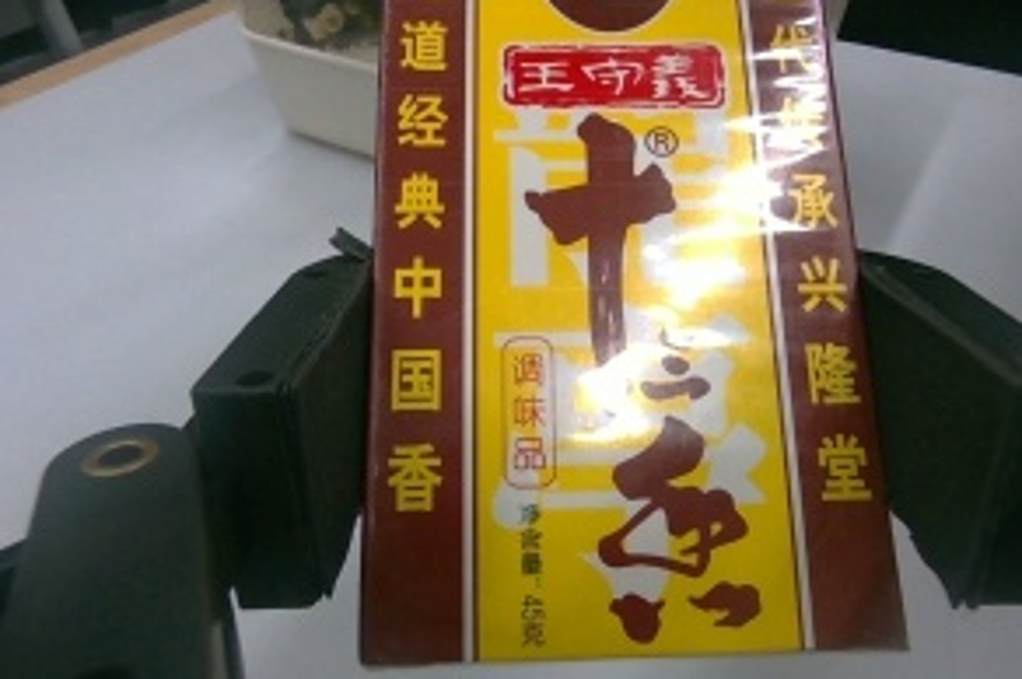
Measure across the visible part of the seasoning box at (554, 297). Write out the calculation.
Physical size: about 5.2 cm
Edges: (376, 297), (855, 297)
Size in the image = 855 - 376 = 479 px
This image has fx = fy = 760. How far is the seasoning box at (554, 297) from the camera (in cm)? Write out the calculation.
Depth = focal length * physical size / size in the image = 760 * 5.2 / 479 = 8.3 cm
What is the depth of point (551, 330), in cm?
8.0
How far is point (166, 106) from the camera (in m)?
0.37
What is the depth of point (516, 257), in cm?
8.2
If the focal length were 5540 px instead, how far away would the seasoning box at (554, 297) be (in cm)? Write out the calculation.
Depth = focal length * physical size / size in the image = 5540 * 5.2 / 479 = 60.1 cm
